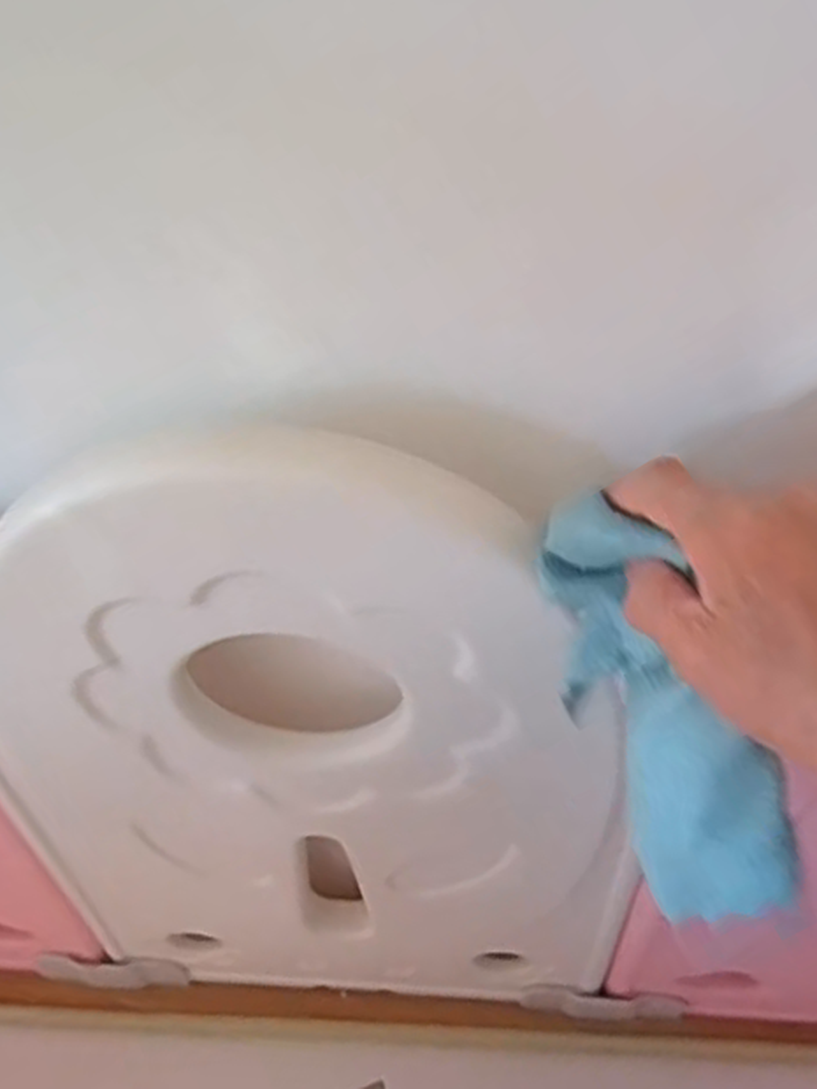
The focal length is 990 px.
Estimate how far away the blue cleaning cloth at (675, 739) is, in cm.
36.5
